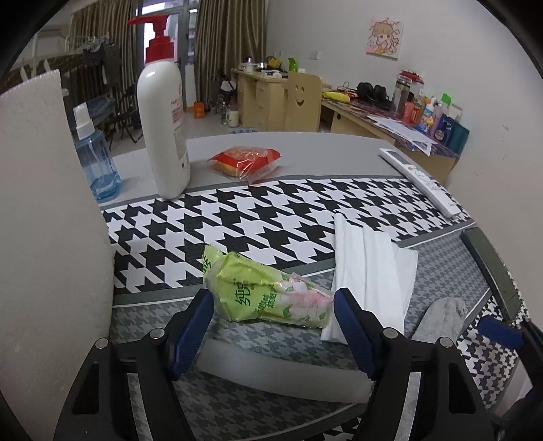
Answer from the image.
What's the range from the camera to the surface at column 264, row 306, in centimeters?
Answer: 11.3
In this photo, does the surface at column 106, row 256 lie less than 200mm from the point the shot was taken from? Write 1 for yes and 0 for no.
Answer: 1
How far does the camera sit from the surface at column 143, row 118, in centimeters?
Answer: 13.5
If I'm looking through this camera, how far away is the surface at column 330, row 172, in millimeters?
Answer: 275
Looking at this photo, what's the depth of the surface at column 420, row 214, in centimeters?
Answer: 23.7
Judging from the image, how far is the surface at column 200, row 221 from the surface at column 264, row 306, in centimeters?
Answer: 11.4
